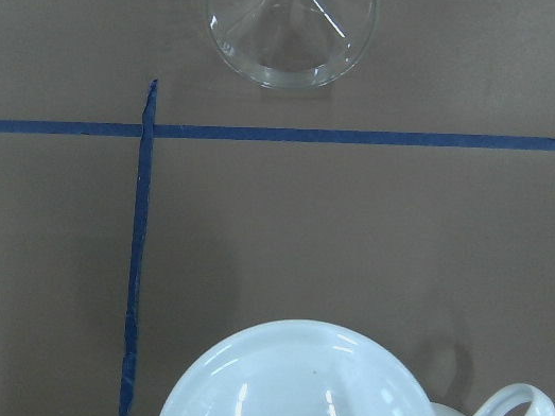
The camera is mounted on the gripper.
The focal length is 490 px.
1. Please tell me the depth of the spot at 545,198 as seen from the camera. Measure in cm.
35.8
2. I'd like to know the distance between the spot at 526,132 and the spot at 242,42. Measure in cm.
22.1
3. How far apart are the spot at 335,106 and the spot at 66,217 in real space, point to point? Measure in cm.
21.4
